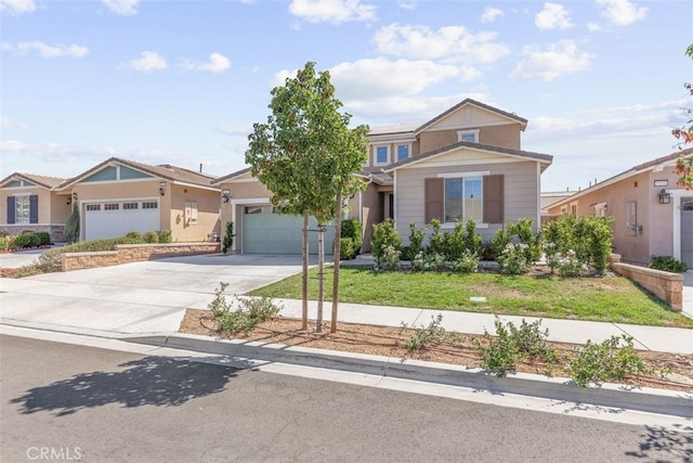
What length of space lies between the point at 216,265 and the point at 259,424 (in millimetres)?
10921

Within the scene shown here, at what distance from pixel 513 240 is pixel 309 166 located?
9.67 meters

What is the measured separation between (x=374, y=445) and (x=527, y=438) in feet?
4.31

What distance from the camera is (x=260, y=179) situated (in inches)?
247

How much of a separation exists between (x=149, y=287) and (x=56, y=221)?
18434mm

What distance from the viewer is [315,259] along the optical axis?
1459 cm

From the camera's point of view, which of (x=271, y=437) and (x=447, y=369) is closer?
(x=271, y=437)

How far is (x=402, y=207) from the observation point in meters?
14.6

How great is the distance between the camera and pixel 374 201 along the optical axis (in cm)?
1727

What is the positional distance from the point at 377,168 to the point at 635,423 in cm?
1690

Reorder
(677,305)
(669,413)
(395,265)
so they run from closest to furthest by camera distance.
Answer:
1. (669,413)
2. (677,305)
3. (395,265)

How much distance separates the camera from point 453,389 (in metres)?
4.50

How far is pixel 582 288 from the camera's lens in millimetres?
8875

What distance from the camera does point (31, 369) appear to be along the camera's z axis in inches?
201

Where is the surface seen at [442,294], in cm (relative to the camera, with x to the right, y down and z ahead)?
(205, 134, 869)

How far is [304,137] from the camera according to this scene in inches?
229

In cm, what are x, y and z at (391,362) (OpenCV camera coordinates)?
(55, 161, 500)

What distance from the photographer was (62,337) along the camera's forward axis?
6551 mm

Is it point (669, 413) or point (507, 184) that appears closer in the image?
point (669, 413)

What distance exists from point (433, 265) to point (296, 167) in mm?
6640

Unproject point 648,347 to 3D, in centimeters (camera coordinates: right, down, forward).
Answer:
(416, 160, 560)

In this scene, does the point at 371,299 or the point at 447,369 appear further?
the point at 371,299

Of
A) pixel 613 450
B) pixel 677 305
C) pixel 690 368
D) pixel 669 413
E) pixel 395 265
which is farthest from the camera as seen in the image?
pixel 395 265
